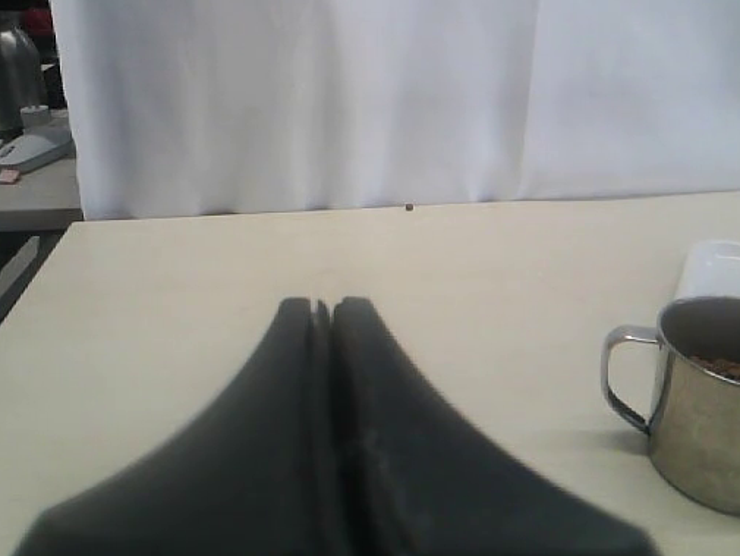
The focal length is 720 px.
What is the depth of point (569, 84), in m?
0.639
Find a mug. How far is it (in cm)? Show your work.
Location: (727, 439)
Endpoints: (704, 298), (704, 503)
Span in pixels = 503 − 298 = 205 px
True span ≈ 9.9 cm
Distance = focal length × true span / span in pixels = 720 × 9.9 / 205 = 34.8 cm
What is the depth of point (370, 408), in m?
0.081
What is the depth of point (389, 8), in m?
0.606
